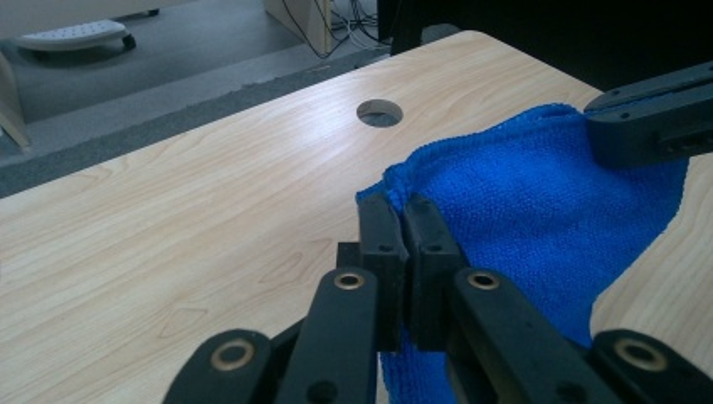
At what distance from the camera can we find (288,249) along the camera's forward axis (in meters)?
0.274

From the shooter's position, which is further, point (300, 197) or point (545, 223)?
point (300, 197)

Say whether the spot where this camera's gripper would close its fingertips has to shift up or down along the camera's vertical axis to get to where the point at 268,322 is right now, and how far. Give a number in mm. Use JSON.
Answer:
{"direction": "down", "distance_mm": 71}

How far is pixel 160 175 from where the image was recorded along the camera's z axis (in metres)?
0.318

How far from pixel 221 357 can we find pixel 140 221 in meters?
0.273

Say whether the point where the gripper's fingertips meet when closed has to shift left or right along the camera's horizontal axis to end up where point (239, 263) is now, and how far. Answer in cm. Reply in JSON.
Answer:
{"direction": "left", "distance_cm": 9.5}

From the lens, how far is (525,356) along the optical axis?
5.0cm

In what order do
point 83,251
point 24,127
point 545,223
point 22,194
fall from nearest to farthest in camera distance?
point 545,223 < point 83,251 < point 22,194 < point 24,127

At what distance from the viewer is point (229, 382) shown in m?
0.051

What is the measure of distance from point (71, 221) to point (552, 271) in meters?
0.330

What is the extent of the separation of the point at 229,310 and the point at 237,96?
1252 millimetres

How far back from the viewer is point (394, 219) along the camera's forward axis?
0.304ft

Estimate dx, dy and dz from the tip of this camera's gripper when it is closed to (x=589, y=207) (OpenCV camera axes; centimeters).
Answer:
(7.1, -0.5, 1.2)

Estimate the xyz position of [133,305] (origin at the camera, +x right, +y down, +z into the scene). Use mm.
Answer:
(-148, 69, 241)

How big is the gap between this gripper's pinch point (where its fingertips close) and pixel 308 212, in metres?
0.190

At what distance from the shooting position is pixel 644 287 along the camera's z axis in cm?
26.5

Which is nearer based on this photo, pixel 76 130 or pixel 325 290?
pixel 325 290

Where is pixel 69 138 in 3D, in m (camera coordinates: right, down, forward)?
(-0.928, -0.205, 1.169)

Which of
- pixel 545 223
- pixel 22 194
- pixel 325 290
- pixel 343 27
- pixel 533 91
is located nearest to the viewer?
pixel 325 290

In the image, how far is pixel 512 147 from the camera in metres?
0.123

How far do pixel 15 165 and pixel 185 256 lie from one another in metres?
1.226

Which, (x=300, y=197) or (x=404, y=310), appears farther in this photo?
(x=300, y=197)

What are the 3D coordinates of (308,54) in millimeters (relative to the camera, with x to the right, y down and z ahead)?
(-209, -636, 1572)

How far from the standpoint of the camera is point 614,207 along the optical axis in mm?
138

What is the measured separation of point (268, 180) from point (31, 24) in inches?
48.34

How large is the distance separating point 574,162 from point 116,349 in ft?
0.871

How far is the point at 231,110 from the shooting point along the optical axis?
4.260 ft
